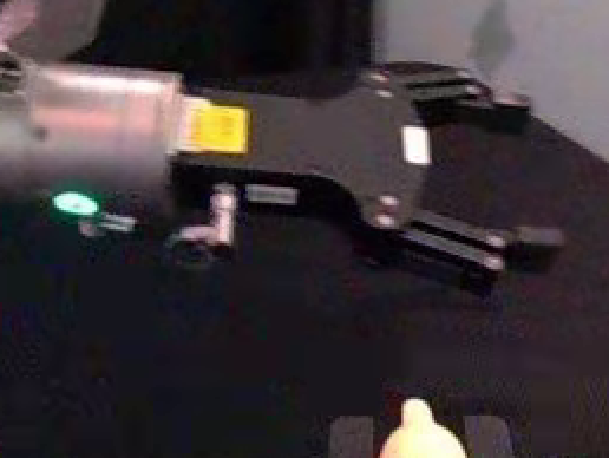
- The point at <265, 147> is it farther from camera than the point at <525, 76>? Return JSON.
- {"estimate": false}
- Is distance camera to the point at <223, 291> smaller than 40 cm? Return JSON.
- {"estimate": false}
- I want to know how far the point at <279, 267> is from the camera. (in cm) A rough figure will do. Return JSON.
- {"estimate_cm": 54}
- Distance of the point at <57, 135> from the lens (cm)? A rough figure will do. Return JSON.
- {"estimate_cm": 34}
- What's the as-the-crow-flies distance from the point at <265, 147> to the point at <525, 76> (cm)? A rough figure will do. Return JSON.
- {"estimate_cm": 48}
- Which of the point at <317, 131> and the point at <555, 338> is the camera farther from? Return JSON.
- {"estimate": "point at <555, 338>"}
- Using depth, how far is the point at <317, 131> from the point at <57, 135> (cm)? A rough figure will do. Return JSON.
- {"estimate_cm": 10}
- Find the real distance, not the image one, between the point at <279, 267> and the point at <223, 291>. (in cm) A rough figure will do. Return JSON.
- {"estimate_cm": 4}
